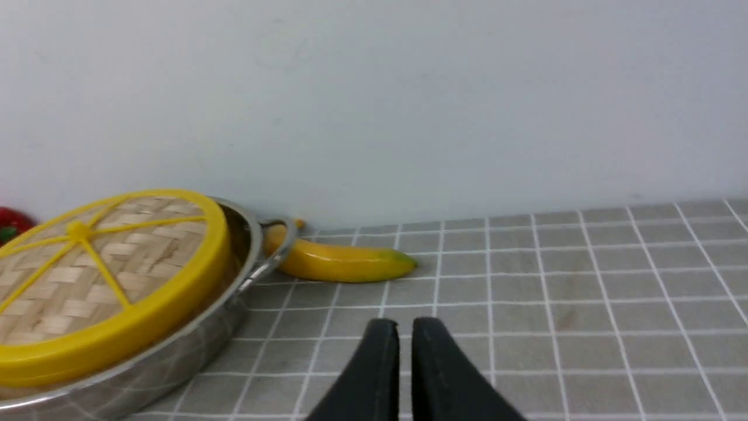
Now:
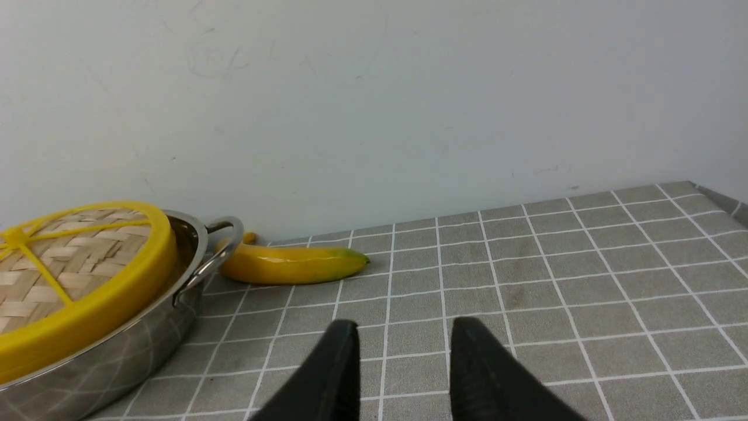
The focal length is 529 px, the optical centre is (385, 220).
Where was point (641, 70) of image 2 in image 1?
[720, 77]
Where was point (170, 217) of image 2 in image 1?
[224, 209]
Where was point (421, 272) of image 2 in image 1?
[469, 279]
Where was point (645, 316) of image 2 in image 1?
[700, 350]
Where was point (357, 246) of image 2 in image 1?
[404, 244]
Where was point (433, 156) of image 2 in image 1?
[486, 156]
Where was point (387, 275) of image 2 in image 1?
[433, 279]
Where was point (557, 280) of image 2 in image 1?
[611, 302]
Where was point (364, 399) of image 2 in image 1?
[404, 415]
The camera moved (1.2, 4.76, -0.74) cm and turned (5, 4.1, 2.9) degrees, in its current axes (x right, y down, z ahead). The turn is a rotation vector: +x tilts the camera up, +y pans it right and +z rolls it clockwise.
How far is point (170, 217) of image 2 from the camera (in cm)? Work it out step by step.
Same point in image 1: (224, 209)
Lens distortion: small
Corrected for the turn = (224, 209) rotated by (-5, -4.1, -2.9) degrees = (182, 265)
Parallax in y = 265 - 217 = 48 px
Pixels from centre = 265 - 220 = 45 px
Depth = (focal length * move down - pixels from centre * move ahead) / parallax = (529 * 4.76 - 45 * (-0.74)) / 48 = (2518.04 - (-33.3)) / 48 = 2551.34 / 48 = 53.2 cm
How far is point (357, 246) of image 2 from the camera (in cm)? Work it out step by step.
Same point in image 1: (404, 244)
Lens distortion: small
Corrected for the turn = (404, 244) rotated by (-5, -4.1, -2.9) degrees = (368, 291)
Parallax in y = 291 - 246 = 45 px
Pixels from centre = 291 - 220 = 71 px
Depth = (focal length * move down - pixels from centre * move ahead) / parallax = (529 * 4.76 - 71 * (-0.74)) / 45 = (2518.04 - (-52.54)) / 45 = 2570.58 / 45 = 57.1 cm
